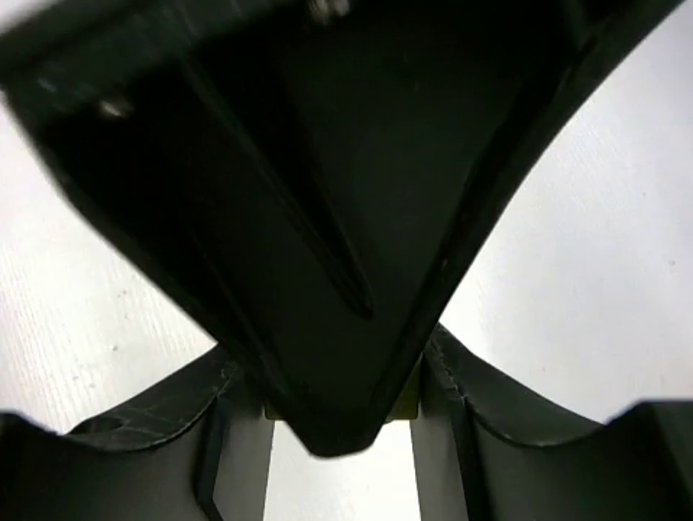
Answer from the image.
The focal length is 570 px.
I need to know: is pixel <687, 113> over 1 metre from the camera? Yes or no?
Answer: no
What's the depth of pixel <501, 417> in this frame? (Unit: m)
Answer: ~0.077 metres
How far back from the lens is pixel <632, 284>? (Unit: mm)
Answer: ~397 millimetres
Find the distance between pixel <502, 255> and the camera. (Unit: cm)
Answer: ~39.3 centimetres
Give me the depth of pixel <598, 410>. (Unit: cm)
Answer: ~36.9 centimetres
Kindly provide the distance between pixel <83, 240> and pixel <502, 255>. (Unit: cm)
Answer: ~27.9 centimetres
